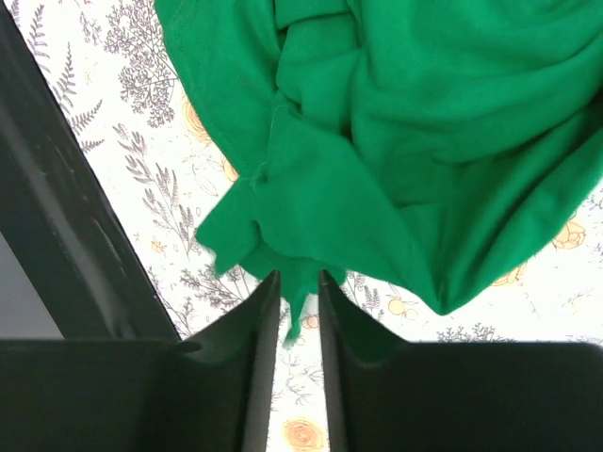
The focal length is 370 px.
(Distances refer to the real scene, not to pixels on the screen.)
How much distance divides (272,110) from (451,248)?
11.9cm

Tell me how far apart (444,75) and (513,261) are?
0.087 meters

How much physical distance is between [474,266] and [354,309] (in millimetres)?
94

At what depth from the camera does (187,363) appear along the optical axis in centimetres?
3.9

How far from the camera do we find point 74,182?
28.6 cm

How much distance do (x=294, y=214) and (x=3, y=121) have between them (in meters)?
0.262

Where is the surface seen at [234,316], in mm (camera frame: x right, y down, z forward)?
(-17, 22, 95)

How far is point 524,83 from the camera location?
0.151 m

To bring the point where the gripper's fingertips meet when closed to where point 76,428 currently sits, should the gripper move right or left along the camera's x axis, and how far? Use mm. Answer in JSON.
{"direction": "left", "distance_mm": 17}

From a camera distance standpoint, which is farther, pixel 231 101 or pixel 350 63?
pixel 231 101

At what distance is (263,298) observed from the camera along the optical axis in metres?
0.108

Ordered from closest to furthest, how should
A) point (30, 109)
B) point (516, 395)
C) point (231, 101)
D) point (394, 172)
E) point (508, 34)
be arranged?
point (516, 395) < point (508, 34) < point (394, 172) < point (231, 101) < point (30, 109)

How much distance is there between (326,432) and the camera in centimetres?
7.5

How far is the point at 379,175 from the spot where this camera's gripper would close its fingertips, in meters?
0.070

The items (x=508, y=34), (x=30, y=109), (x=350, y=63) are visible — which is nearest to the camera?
(x=508, y=34)

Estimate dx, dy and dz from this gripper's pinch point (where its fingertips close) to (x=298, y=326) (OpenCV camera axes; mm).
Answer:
(-1, 51, 122)

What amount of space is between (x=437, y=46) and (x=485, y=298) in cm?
15.2

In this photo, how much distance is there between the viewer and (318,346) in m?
0.271

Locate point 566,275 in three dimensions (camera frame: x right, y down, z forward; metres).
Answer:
(0.155, 0.026, 0.214)

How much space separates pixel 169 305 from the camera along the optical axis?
0.297 m

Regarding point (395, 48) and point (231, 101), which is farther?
point (231, 101)

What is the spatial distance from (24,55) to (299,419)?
1.130 feet

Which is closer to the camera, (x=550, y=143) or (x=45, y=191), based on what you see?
(x=550, y=143)

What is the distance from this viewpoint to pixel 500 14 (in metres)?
0.154

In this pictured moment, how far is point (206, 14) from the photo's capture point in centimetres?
21.1

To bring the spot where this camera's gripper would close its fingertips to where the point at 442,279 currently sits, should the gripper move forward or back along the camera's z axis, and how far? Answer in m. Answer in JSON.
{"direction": "forward", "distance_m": 0.027}

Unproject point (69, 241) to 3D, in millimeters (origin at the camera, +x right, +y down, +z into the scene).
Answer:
(-193, 9, 305)
